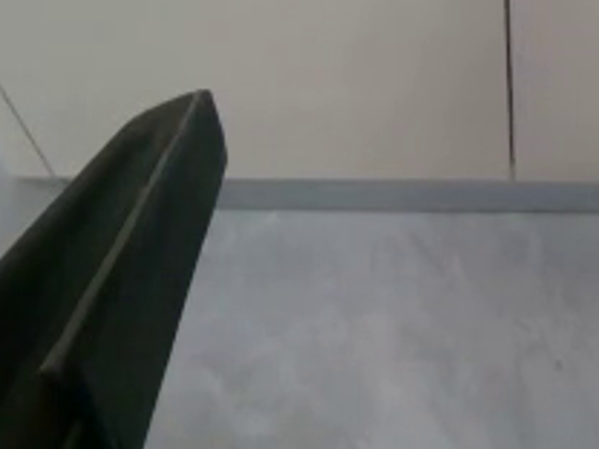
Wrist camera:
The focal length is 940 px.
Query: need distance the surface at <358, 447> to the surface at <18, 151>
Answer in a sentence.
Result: From the surface at <358, 447> to the surface at <18, 151> it is 35.9 cm.
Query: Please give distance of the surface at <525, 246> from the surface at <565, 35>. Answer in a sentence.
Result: A straight line from the surface at <525, 246> to the surface at <565, 35> would be 25.4 cm long.
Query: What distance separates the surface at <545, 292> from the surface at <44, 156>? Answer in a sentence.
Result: The surface at <545, 292> and the surface at <44, 156> sit about 42.8 cm from each other.
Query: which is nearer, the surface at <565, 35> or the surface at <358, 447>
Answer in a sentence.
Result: Comparing the surface at <565, 35> and the surface at <358, 447>, the smaller distance from the camera belongs to the surface at <565, 35>.
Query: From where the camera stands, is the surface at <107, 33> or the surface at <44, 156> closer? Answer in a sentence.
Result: Comparing how far the surface at <107, 33> and the surface at <44, 156> are from the camera, the nearer is the surface at <107, 33>.
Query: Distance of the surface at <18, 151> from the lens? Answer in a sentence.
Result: The range from the camera to the surface at <18, 151> is 81.6 cm.
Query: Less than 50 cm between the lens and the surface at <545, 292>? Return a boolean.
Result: false
